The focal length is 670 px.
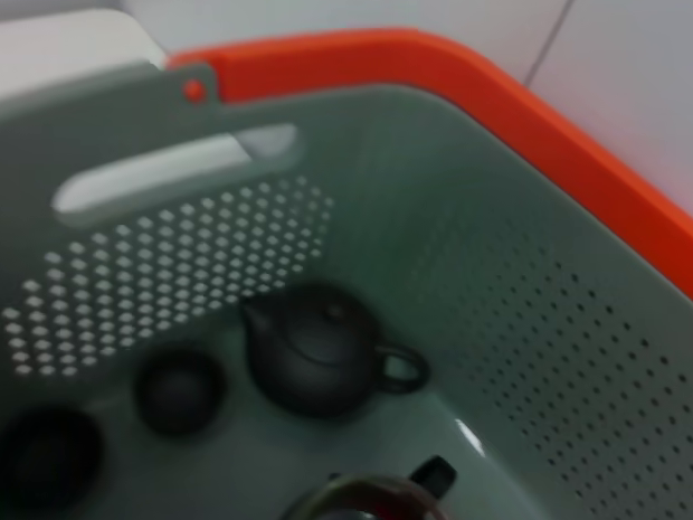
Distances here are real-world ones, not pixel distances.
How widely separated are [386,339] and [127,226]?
16.2cm

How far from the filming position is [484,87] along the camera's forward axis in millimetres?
306

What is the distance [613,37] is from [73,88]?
0.688 ft

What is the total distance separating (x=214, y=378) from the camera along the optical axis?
36.5 centimetres

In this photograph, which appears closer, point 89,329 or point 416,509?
point 416,509

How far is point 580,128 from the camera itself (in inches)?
11.94

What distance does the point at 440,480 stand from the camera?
285mm

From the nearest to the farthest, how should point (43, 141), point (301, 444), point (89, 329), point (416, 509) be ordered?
1. point (43, 141)
2. point (416, 509)
3. point (89, 329)
4. point (301, 444)

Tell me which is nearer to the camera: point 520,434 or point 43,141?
point 43,141

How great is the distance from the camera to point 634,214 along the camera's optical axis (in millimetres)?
275

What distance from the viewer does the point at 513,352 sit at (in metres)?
0.351

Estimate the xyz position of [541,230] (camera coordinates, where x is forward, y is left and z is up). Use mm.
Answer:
(309, -89, 13)

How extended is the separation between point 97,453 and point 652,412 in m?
0.257

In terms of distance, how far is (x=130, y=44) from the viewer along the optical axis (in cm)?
57.1

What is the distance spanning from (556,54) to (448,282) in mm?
128

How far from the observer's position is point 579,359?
0.320m

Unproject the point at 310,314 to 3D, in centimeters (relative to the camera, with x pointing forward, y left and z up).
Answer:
(36.0, 1.9, -2.9)

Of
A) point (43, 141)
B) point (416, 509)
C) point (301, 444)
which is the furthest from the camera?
point (301, 444)

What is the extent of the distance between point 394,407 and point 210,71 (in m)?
0.222

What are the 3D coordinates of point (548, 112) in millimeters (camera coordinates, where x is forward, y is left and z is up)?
(292, -87, 63)

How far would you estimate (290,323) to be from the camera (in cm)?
35.7

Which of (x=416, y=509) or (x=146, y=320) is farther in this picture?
(x=146, y=320)
